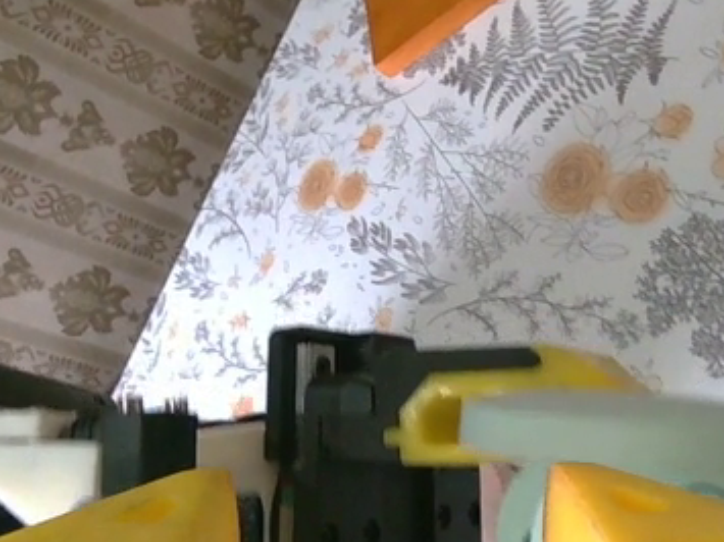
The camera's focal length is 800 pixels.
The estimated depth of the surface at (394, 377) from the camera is 18.7 cm.
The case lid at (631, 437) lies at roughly 12.5 cm from the camera.
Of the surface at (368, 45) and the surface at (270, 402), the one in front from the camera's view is the surface at (270, 402).
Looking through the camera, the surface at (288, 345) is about 20.9 cm away.
